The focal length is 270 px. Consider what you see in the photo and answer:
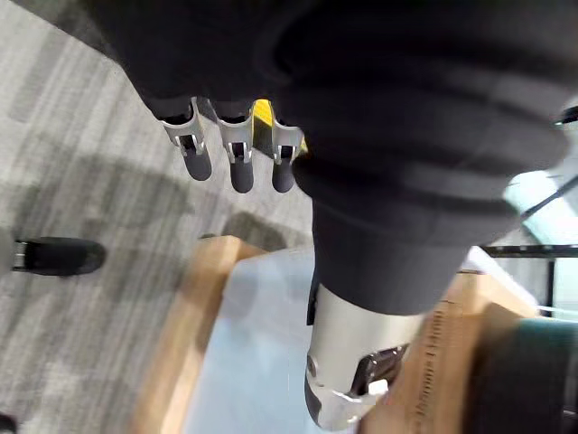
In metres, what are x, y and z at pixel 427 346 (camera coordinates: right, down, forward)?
(0.084, 0.076, 0.173)

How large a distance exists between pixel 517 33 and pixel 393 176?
2.9cm

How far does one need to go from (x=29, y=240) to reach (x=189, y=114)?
0.523 metres

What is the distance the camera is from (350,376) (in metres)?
0.103

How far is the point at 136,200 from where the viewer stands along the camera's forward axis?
0.557 metres

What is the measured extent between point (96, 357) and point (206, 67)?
61.9 cm

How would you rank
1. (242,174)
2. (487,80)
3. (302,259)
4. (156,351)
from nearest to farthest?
(487,80)
(242,174)
(302,259)
(156,351)

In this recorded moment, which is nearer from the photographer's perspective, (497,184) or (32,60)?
(497,184)

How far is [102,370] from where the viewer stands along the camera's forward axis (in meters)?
0.508

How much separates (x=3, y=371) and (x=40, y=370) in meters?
0.049

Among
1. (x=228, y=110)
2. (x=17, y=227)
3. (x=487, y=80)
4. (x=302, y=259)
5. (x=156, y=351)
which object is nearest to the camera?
(x=487, y=80)

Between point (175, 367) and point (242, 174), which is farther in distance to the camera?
point (175, 367)

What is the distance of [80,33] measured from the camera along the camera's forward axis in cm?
52.0

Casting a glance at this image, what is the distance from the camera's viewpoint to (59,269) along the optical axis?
0.478 metres

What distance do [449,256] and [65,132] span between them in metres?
0.652

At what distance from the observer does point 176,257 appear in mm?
594

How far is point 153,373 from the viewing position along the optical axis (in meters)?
0.528

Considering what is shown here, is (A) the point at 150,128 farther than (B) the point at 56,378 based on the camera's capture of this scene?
Yes

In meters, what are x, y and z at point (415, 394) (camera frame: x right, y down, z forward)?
(0.076, 0.105, 0.171)

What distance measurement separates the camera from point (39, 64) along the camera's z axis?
481mm

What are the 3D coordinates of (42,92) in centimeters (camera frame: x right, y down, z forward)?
(-44.8, -23.9, 48.2)

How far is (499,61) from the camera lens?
0.147ft

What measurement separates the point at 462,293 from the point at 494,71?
15.5 centimetres
